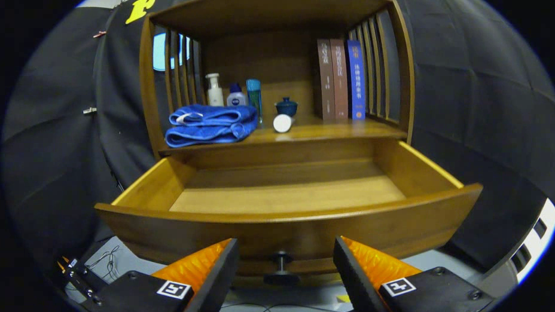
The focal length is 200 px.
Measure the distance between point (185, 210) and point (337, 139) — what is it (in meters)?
0.334

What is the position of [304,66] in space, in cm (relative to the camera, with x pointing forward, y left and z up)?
(61.4, -8.8, 36.0)

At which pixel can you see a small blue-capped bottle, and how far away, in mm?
(237, 96), 553 mm

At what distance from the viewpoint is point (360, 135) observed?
0.348 metres

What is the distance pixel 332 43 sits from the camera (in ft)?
1.443

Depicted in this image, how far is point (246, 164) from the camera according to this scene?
50.6 centimetres

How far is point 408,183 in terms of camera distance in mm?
314

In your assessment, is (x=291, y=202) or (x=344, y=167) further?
(x=344, y=167)

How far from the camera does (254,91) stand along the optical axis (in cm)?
51.9

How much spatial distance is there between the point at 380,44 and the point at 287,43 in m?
0.320

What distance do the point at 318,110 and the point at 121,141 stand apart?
1182mm

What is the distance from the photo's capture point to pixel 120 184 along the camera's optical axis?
0.977 m

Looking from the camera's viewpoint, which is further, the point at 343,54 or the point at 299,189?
the point at 343,54

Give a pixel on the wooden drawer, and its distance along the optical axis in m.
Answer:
(425,173), 0.257 m

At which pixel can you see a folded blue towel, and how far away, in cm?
(210,124), 36.4 cm

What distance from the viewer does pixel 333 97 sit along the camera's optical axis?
50.2cm

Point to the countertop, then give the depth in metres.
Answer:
(330, 132), 0.384 metres

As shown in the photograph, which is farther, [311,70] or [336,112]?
[311,70]

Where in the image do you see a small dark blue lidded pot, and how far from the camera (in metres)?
(286, 106), 0.556 metres

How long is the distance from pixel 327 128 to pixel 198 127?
274 mm

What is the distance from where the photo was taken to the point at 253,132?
1.433 feet

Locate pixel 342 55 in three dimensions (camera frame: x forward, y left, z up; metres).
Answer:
(0.450, -0.173, 0.319)

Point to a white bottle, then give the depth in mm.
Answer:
[214,90], 527 mm
